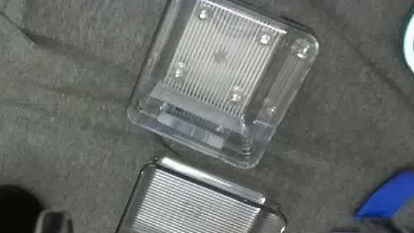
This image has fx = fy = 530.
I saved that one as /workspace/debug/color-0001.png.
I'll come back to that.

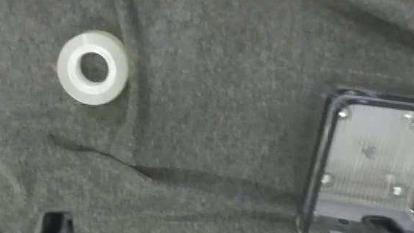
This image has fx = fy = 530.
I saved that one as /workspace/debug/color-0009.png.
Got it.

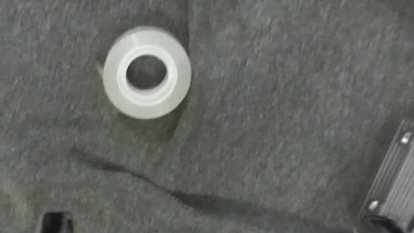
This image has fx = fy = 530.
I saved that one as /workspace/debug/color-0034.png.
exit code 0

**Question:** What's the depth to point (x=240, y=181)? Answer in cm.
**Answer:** approx. 37.8 cm

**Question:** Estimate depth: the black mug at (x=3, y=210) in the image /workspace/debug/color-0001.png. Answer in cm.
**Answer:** approx. 46.8 cm

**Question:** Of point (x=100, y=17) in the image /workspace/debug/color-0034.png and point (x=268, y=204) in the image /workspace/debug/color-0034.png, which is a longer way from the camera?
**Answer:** point (x=268, y=204) in the image /workspace/debug/color-0034.png

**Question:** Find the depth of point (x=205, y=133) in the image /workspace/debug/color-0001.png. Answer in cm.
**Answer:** approx. 41.4 cm

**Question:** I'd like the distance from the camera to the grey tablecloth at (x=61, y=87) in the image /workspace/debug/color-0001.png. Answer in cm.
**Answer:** approx. 48.4 cm

